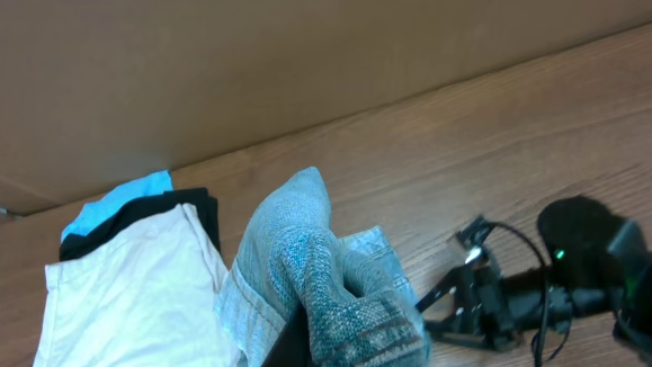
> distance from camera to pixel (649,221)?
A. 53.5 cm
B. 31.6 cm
A.
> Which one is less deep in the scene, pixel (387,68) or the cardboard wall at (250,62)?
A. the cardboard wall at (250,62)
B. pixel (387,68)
A.
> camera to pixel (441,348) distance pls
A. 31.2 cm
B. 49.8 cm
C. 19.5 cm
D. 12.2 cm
B.
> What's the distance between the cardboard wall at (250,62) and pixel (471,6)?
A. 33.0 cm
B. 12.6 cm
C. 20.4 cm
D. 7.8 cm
A.
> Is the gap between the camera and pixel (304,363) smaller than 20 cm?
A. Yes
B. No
A.
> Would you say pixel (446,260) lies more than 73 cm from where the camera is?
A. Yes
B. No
B.
